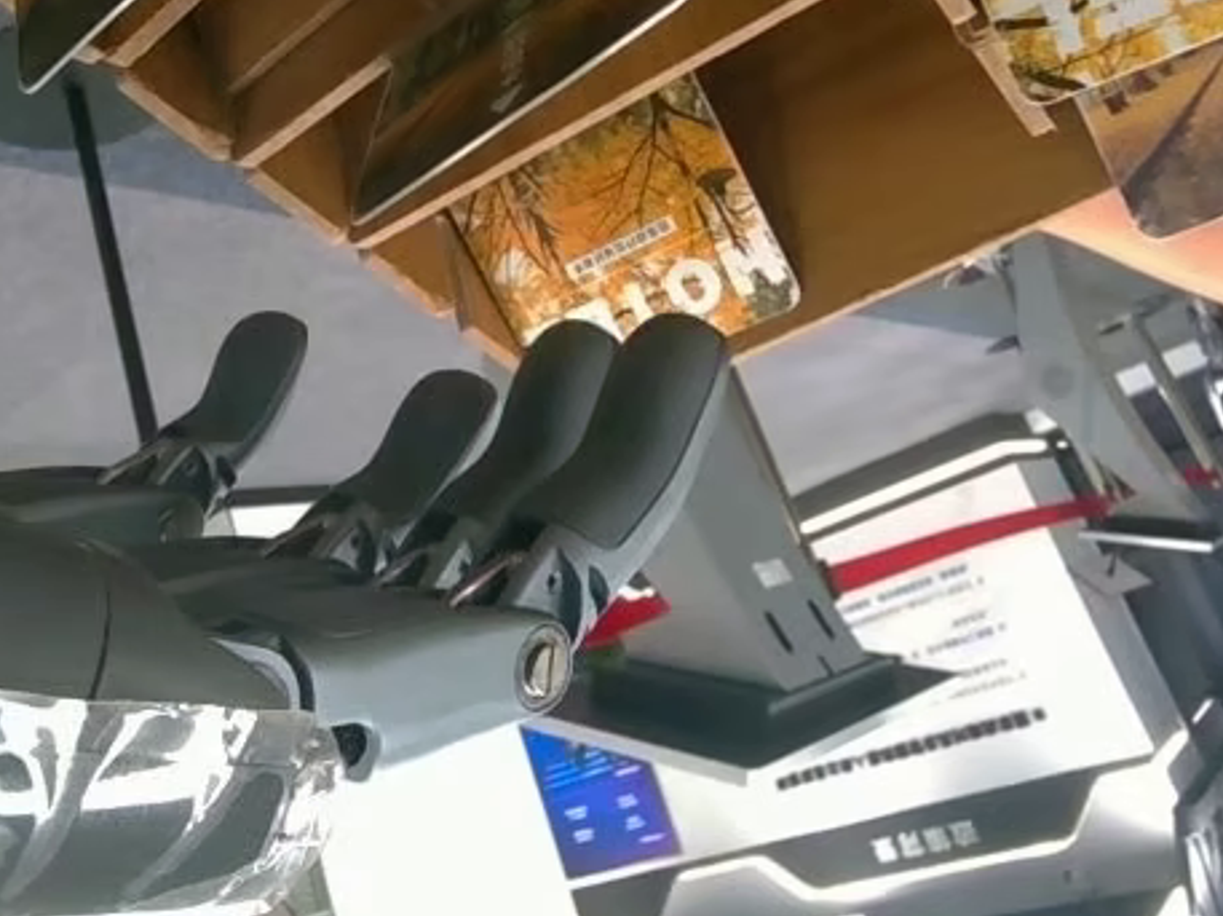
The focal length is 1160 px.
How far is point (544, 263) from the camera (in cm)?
20.5
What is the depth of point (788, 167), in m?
0.193
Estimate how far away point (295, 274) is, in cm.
204.4
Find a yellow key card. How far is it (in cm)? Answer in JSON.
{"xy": [624, 220], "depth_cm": 19.7}
